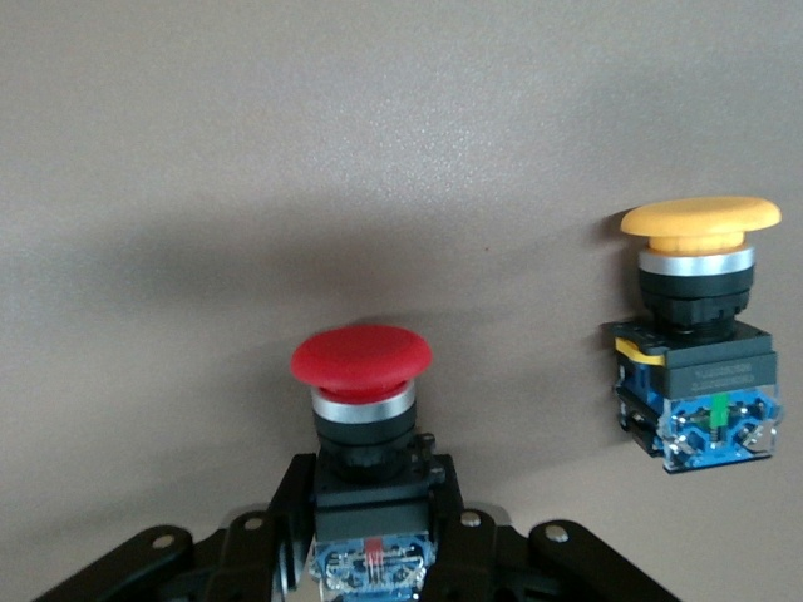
Verify: width of the red-capped button > 68 mm? Return a boolean.
Answer:
false
In this picture, how far from the camera is the red-capped button?
Answer:
123 mm from the camera.
Distance of the yellow-orange cap from the lens?
Answer:
Estimated at 125 mm.
